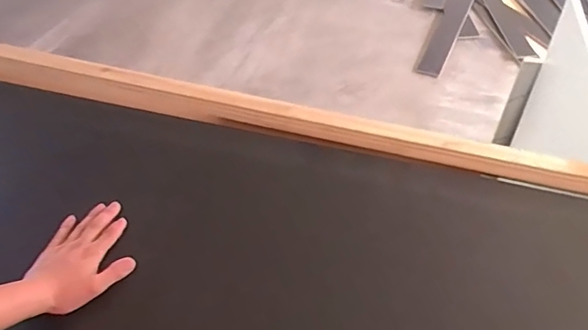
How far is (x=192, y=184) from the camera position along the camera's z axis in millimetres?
813

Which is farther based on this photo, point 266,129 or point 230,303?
point 266,129

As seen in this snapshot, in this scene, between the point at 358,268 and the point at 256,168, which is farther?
the point at 256,168

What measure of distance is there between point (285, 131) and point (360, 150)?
136 mm

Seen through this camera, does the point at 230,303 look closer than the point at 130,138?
Yes

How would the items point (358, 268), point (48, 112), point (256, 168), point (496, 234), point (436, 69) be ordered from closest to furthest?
point (358, 268) < point (496, 234) < point (256, 168) < point (48, 112) < point (436, 69)

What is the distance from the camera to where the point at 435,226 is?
68.2cm

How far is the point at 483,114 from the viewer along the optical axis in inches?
87.96

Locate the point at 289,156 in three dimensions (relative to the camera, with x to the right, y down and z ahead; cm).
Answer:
(-0.5, -1.5, 81.2)

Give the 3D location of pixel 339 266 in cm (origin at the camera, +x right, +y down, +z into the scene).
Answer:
(5.8, 12.5, 60.2)

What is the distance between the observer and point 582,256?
651mm

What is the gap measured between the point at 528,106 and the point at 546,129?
95 mm

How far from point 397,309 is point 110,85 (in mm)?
661

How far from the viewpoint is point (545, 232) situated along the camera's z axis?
67.6cm

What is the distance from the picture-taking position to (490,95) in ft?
7.764

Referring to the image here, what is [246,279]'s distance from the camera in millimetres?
613

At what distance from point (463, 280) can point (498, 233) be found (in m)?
0.099

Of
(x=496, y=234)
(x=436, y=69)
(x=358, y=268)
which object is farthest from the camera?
(x=436, y=69)

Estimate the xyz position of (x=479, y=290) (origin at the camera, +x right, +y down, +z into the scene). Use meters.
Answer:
(0.244, 0.165, 0.630)

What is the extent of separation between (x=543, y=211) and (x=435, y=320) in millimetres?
247

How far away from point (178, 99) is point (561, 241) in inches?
26.31

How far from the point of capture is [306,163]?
0.790 metres

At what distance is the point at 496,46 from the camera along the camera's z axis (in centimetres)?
266.2
